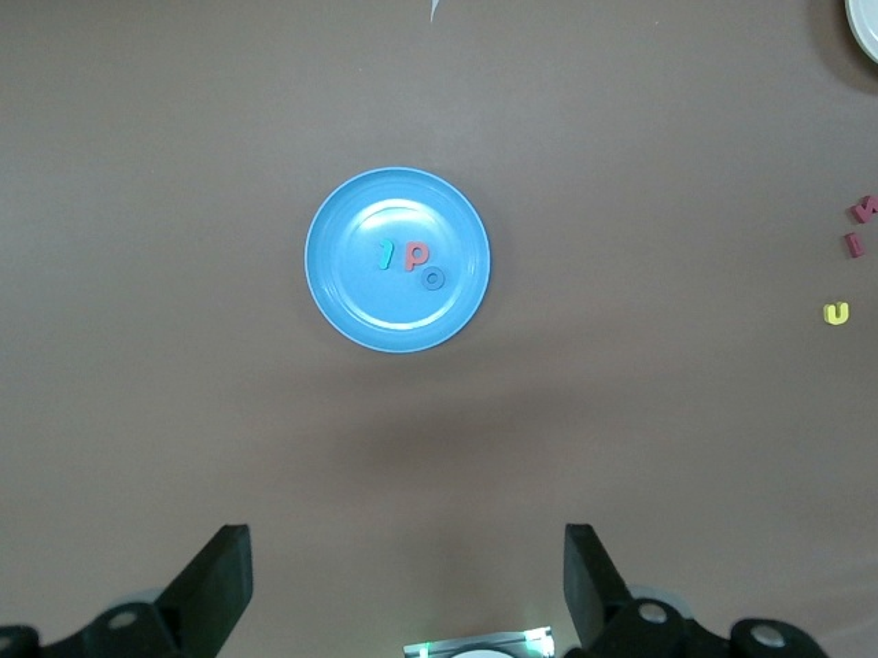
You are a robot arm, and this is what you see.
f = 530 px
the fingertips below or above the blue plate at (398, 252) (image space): Below.
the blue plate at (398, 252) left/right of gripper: Left.
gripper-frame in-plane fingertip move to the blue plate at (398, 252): 39 mm to the left; 115 mm up.
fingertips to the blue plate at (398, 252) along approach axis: 430 mm.
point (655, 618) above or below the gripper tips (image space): Below.
